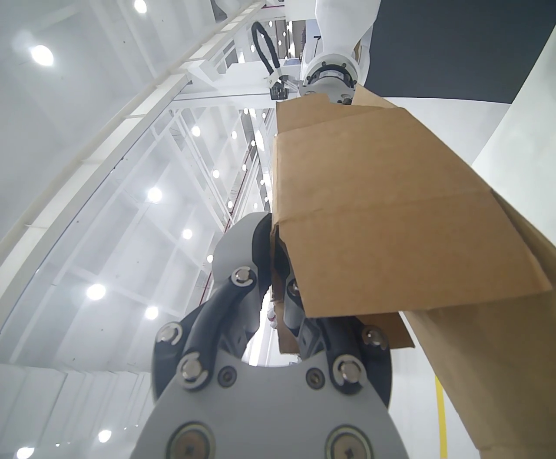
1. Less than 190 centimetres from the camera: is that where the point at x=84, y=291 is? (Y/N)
N
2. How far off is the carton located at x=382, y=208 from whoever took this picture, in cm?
8
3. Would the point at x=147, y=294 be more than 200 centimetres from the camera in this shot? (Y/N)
Y
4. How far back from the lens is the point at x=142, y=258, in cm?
493
